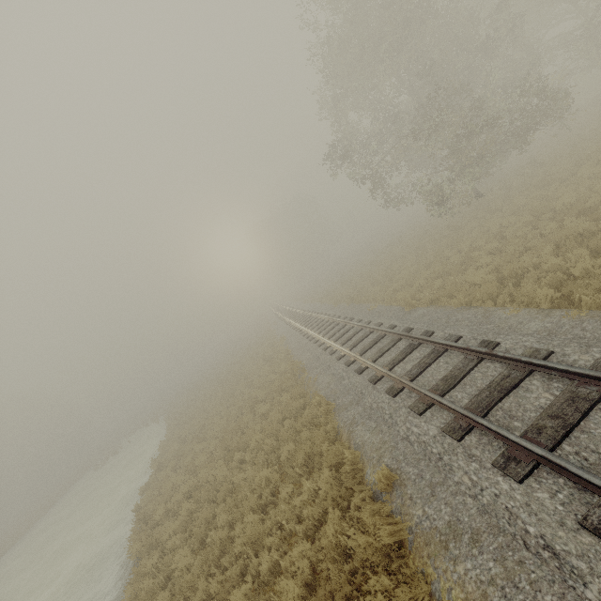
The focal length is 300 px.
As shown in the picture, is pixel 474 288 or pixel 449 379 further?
pixel 474 288

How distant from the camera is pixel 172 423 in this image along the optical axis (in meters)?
25.8

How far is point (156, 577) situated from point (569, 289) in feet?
45.3

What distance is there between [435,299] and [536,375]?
7.88 metres

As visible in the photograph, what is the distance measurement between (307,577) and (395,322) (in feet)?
28.4

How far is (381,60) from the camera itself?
19.3 metres

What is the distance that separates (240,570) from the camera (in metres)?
6.74

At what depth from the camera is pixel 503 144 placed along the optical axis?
21453 mm

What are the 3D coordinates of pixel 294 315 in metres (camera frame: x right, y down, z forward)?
(-0.68, 1.71, 33.25)

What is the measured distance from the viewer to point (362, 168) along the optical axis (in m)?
21.3

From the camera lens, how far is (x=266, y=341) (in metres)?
32.0

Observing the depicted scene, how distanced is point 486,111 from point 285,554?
78.4 feet

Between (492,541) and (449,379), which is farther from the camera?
(449,379)

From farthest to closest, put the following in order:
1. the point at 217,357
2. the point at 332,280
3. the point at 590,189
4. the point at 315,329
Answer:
the point at 217,357, the point at 332,280, the point at 315,329, the point at 590,189

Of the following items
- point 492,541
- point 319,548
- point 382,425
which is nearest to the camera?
point 492,541

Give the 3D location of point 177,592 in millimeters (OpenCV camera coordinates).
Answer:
(-2808, 6682, 6887)

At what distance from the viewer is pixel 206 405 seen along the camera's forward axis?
23875 millimetres

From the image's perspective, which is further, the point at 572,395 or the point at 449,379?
the point at 449,379

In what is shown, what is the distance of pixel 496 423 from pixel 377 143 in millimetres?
21883

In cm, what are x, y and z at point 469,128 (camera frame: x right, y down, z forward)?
(930, -951, 1658)

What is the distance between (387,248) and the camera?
3098cm

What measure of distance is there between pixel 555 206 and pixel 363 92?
14.6m
